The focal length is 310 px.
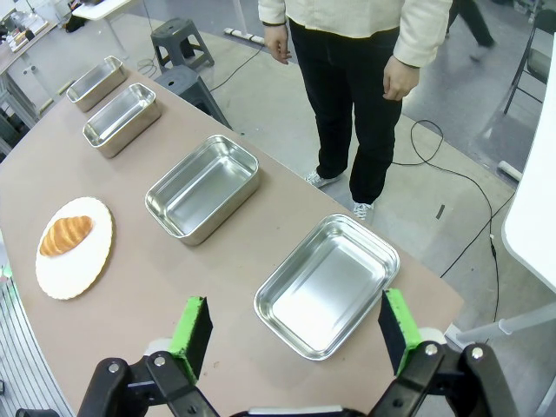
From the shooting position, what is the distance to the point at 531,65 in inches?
51.15

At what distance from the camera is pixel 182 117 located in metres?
0.66

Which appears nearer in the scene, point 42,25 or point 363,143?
point 363,143

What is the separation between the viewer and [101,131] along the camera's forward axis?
0.68 m

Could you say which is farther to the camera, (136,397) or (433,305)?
(433,305)

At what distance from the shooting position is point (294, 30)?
77.2 centimetres

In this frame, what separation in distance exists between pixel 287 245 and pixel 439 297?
24.8cm

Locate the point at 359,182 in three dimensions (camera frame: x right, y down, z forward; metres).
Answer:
(0.343, -0.140, 1.302)

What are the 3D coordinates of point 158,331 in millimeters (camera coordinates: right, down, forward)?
(-189, 184, 447)

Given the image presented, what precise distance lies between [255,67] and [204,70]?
1.363 ft

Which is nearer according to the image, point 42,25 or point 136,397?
point 136,397

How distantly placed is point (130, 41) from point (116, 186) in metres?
2.98

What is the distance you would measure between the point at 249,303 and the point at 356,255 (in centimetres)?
17.4

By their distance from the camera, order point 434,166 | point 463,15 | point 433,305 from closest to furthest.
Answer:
point 433,305
point 434,166
point 463,15

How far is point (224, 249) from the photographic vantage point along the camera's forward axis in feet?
1.63

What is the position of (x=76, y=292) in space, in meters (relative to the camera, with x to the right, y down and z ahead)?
(-0.371, 0.142, 0.481)

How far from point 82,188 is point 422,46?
2.663ft

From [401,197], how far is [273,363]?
4.204 ft

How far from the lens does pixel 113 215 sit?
565 millimetres

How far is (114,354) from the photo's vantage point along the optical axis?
0.43m

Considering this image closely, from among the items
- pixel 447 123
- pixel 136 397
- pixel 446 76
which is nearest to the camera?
pixel 136 397

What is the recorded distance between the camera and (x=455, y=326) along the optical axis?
1157 millimetres

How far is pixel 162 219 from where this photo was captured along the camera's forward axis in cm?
51.2
